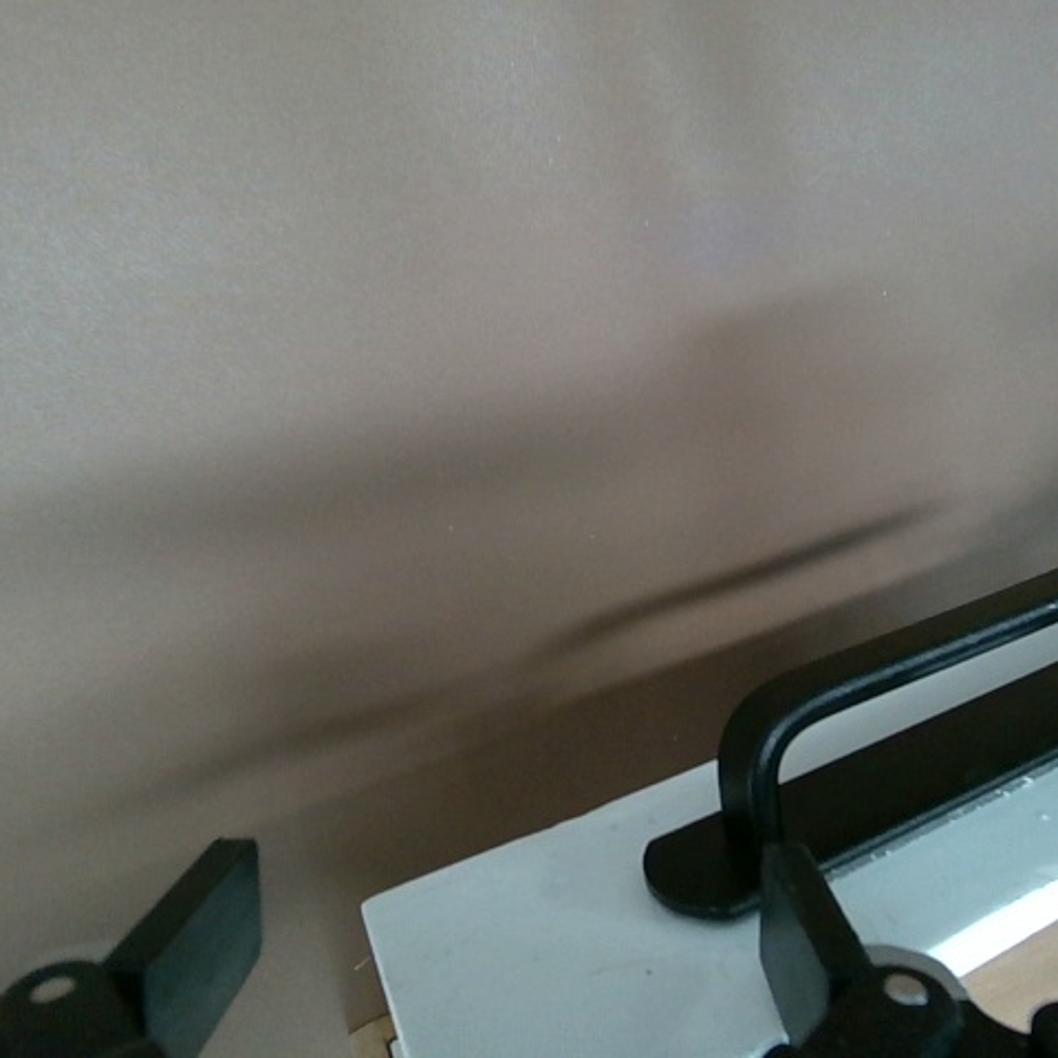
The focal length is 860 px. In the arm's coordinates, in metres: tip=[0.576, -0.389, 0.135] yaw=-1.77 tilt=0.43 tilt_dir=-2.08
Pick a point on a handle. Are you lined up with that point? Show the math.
Handle: at (807, 695)
Where the gripper would land: (370, 641)
Gap right in the picture ≈ 0.069 m
Gap up in the picture ≈ 0.021 m, after correcting for the viewing angle (in raw pixels, the point is below the landing spot)
Picture right, in the arm's axes = (cos(yaw), sin(yaw)) = (cos(-1.77), sin(-1.77)) = (-0.198, -0.980)
Picture up, in the arm's axes = (-sin(yaw), cos(yaw)) = (0.980, -0.198)
Move = gap right × picture right + gap up × picture up = 0.069 × (-0.198, -0.980) + 0.021 × (0.980, -0.198) = (0.007, -0.072) m
Goal = tip + move = (0.576, -0.389) + (0.007, -0.072) = (0.583, -0.461) m
Length of the move = √(0.007² + (-0.072)²) = 0.072 m
Lined up (within 0.02 m)? 0.072 ≥ 0.02, so no
